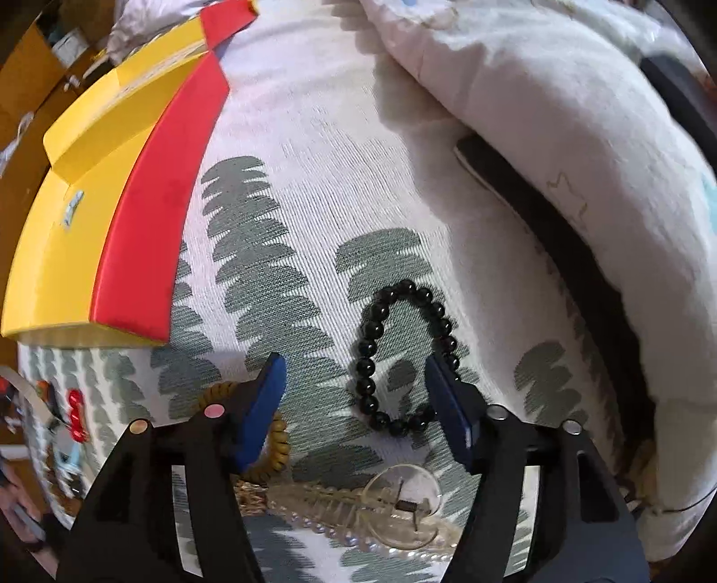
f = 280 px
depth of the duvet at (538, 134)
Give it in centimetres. 10.0 cm
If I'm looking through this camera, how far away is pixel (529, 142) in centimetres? 10.8 cm
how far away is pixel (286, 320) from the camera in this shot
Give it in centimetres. 13.7 cm
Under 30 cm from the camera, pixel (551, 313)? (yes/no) Yes
